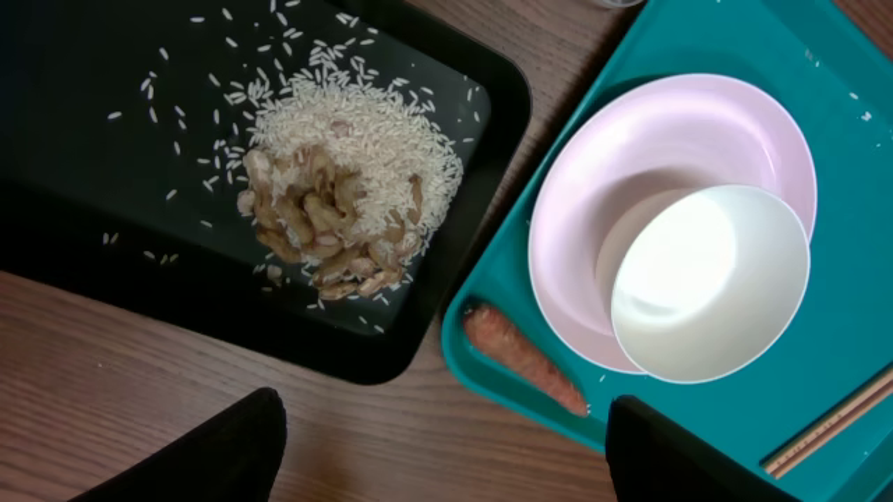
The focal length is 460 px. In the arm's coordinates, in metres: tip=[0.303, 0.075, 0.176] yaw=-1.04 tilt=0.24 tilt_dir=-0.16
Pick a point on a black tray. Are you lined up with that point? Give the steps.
Black tray: pixel (91, 172)
Spot straight below the gripper: (400, 232)
Error right in the image ≈ -0.159 m
Error up in the image ≈ 0.033 m
Image right, in the arm's axes = (cos(yaw), sin(yaw)) = (cos(-1.04), sin(-1.04)) = (0.506, -0.862)
Image up, in the arm's axes = (-sin(yaw), cos(yaw)) = (0.862, 0.506)
Move = error right × image right + error up × image up = -0.159 × (0.506, -0.862) + 0.033 × (0.862, 0.506) = (-0.052, 0.154) m
Goal = tip + move = (0.303, 0.075) + (-0.052, 0.154) = (0.251, 0.229) m
Length of the move = √((-0.052)² + 0.154²) = 0.163 m
Lined up (within 0.02 m)? 0.163 ≥ 0.02, so no
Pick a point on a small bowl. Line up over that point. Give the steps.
Small bowl: pixel (712, 280)
Spot straight below the gripper: (400, 232)
Error right in the image ≈ 0.203 m
Error up in the image ≈ -0.038 m
Image right, in the arm's axes = (cos(yaw), sin(yaw)) = (cos(-1.04), sin(-1.04)) = (0.506, -0.862)
Image up, in the arm's axes = (-sin(yaw), cos(yaw)) = (0.862, 0.506)
Move = error right × image right + error up × image up = 0.203 × (0.506, -0.862) + (-0.038) × (0.862, 0.506) = (0.070, -0.194) m
Goal = tip + move = (0.303, 0.075) + (0.070, -0.194) = (0.373, -0.119) m
Length of the move = √(0.070² + (-0.194)²) = 0.206 m
Lined up to begin with (within 0.02 m)? 0.206 ≥ 0.02, so no
